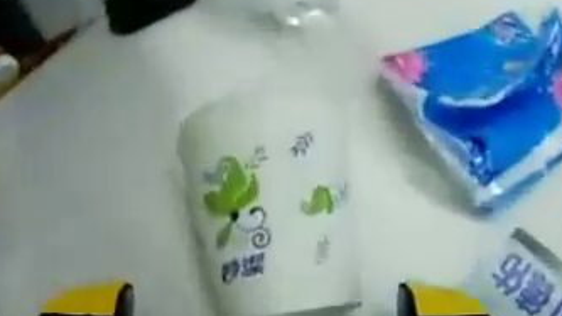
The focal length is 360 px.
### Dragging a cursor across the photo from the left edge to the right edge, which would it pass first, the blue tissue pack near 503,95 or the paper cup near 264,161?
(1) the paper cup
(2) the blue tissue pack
1

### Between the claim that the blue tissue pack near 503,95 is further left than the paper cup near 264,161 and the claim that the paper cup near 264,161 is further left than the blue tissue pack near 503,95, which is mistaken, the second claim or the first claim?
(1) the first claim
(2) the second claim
1

